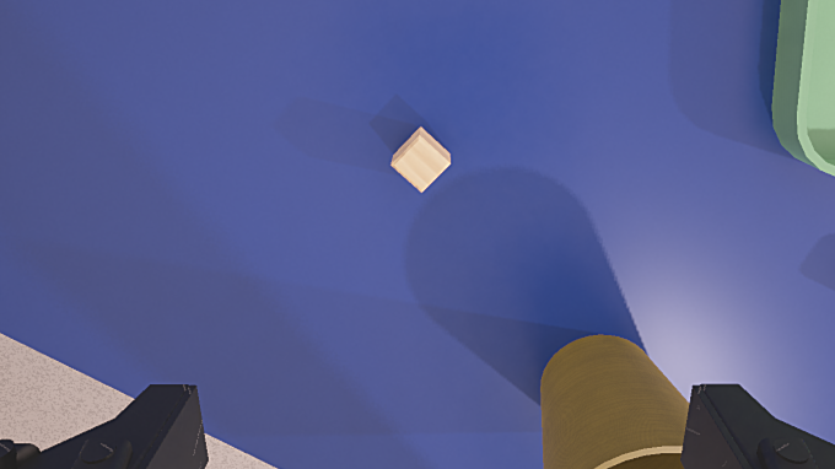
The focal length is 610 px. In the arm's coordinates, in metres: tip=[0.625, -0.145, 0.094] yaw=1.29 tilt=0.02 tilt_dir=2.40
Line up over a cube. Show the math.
Cube: pixel (421, 160)
Going straight down, the gripper lands at: (440, 165)
Gap right in the picture ~ -0.008 m
Gap up in the picture ~ 0.003 m
Picture right, in the arm's axes = (cos(yaw), sin(yaw)) = (cos(1.29), sin(1.29)) = (0.277, 0.961)
Picture up, in the arm's axes = (-sin(yaw), cos(yaw)) = (-0.961, 0.277)
Move = gap right * picture right + gap up * picture up = -0.008 * (0.277, 0.961) + 0.003 * (-0.961, 0.277) = (-0.005, -0.007) m
Goal = tip + move = (0.625, -0.145) + (-0.005, -0.007) = (0.620, -0.152) m
Distance to move = sqrt((-0.005)**2 + (-0.007)**2) = 0.009 m
Lined up already (within 0.02 m)? 0.009 < 0.02, so yes
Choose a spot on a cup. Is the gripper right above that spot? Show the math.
Cup: pixel (609, 427)
Going straight down, the gripper lands at: (440, 165)
Gap right in the picture ~ 0.067 m
Gap up in the picture ~ -0.091 m
Picture right, in the arm's axes = (cos(yaw), sin(yaw)) = (cos(1.29), sin(1.29)) = (0.277, 0.961)
Picture up, in the arm's axes = (-sin(yaw), cos(yaw)) = (-0.961, 0.277)
Move = gap right * picture right + gap up * picture up = 0.067 * (0.277, 0.961) + (-0.091) * (-0.961, 0.277) = (0.106, 0.039) m
Goal = tip + move = (0.625, -0.145) + (0.106, 0.039) = (0.731, -0.106) m
Distance to move = sqrt(0.106**2 + 0.039**2) = 0.113 m
Lined up (within 0.02 m)? 0.113 >= 0.02, so no
